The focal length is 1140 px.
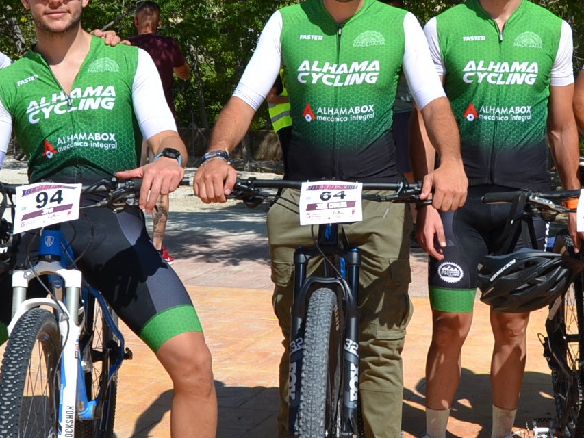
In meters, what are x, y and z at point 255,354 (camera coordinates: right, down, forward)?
(-0.21, 0.80, 6.89)

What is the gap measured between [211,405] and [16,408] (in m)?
0.89

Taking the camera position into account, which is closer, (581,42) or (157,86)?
(157,86)

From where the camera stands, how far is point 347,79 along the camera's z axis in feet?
14.0

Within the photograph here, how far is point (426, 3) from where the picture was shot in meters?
9.45

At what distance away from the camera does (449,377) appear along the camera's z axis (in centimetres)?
469

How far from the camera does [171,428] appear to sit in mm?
4663

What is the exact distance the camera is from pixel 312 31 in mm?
4314

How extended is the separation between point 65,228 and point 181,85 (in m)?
17.3

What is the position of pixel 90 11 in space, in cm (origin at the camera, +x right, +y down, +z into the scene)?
(-342, -358, 2010)

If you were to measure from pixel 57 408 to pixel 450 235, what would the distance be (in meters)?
1.59

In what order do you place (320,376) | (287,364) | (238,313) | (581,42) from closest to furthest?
(320,376)
(287,364)
(238,313)
(581,42)

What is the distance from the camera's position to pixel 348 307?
4016 mm

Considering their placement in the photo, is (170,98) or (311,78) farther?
(170,98)

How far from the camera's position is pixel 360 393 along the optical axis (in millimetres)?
4479

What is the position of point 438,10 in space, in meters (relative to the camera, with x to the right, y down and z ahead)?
(1.54, -2.19, 11.89)

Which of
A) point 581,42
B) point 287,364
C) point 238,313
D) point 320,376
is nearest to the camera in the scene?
point 320,376

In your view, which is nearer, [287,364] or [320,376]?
[320,376]

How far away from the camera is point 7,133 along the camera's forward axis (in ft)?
13.7

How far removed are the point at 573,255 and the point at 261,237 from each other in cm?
780

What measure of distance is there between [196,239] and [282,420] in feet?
23.4

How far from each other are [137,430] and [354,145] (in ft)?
6.80

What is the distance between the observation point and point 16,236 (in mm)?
3897
